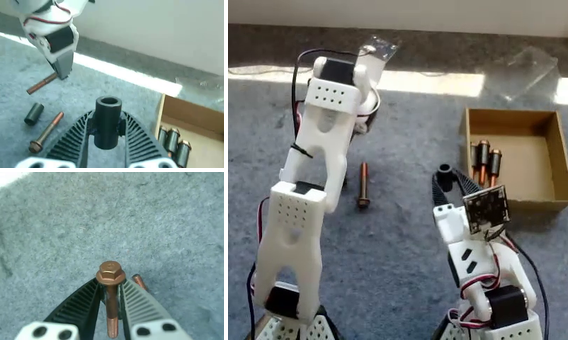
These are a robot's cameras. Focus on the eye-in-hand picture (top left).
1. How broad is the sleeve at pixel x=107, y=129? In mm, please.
20 millimetres, roughly.
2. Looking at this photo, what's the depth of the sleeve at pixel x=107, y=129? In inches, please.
About 4.5 inches.
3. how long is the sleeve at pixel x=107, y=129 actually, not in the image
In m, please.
It comes to about 0.040 metres.
